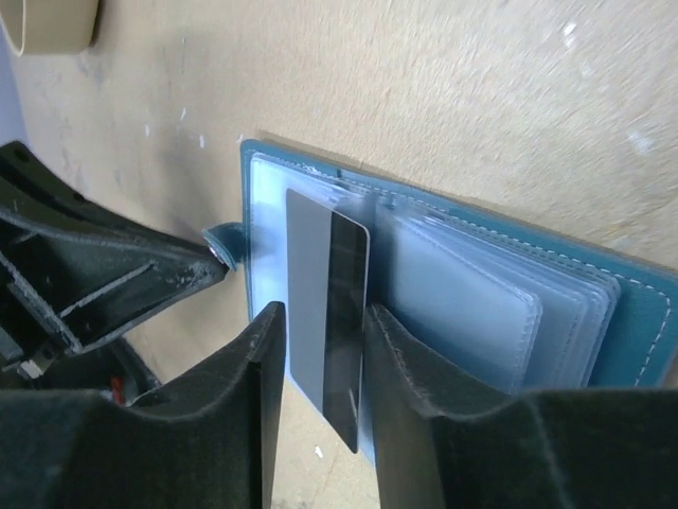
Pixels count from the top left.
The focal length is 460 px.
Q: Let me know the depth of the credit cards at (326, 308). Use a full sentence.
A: The credit cards at (326, 308) has a depth from the camera of 6.4 inches.
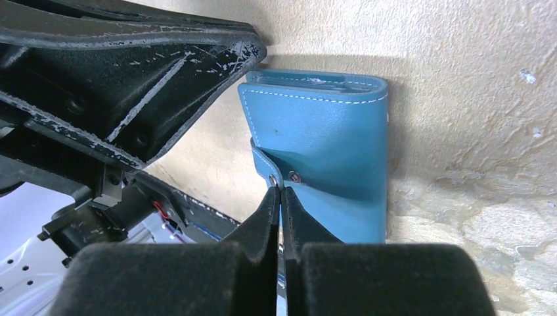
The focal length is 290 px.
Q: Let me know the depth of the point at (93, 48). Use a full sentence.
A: The point at (93, 48) has a depth from the camera of 3.8 inches.
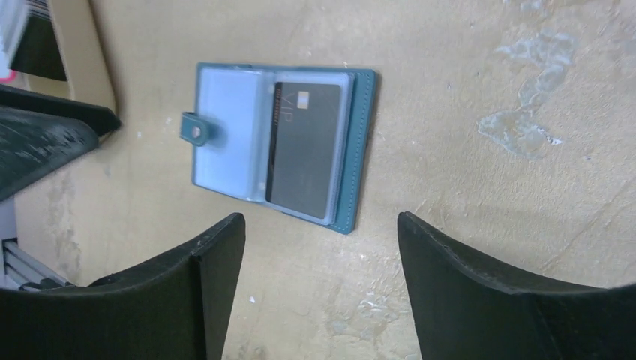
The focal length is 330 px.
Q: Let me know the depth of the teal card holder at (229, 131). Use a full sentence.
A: The teal card holder at (229, 131) has a depth from the camera of 9.9 inches.
